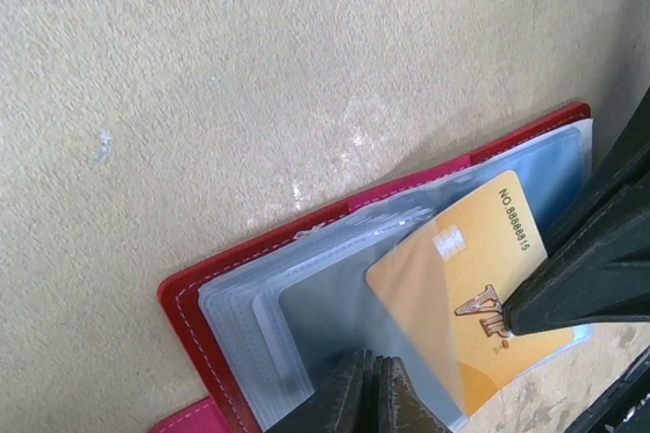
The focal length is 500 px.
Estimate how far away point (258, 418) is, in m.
0.15
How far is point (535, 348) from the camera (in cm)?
18.8
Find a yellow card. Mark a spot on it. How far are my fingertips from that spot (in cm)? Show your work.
Where the fingertips would meet: pixel (374, 363), depth ≈ 14.8 cm
Yellow card: pixel (442, 281), depth ≈ 15.9 cm
Ahead = object depth − fingertip depth = 15.9 − 14.8 = 1.1 cm
Right of the fingertips ≈ 2.1 cm
Down from the fingertips ≈ -2.4 cm
Total distance = √(ahead² + right² + down²) = √(1.1² + 2.1² + (-2.4)²) = 3.4 cm
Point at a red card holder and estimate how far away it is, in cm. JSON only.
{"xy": [178, 289], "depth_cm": 13.3}
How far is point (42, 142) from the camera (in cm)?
10.8
